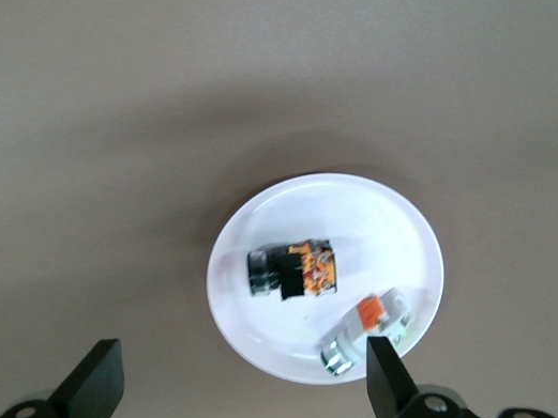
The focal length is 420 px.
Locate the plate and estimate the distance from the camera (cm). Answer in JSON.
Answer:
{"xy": [249, 333], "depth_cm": 35.5}

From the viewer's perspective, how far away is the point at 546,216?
1.094ft

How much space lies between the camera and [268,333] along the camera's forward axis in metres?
0.359

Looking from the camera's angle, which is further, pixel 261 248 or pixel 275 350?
pixel 275 350

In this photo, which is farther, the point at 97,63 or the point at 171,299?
the point at 171,299

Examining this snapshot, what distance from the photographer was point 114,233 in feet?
1.098

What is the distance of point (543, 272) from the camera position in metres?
0.349

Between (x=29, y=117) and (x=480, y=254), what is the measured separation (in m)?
0.371

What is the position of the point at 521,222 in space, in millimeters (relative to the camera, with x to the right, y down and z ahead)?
(195, 11, 335)

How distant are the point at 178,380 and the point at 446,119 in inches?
12.58

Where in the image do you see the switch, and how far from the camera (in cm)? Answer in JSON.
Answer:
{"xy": [367, 328], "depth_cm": 32.9}

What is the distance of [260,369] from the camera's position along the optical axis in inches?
14.04

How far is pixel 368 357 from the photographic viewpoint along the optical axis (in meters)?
0.146

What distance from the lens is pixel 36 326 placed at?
361 millimetres

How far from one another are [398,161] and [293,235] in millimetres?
100

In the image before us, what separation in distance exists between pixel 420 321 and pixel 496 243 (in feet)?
0.292

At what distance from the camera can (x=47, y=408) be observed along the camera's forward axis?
10.7 centimetres

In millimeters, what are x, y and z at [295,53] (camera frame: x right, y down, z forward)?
(11, -111, 291)

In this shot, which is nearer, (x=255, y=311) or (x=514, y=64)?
(x=514, y=64)
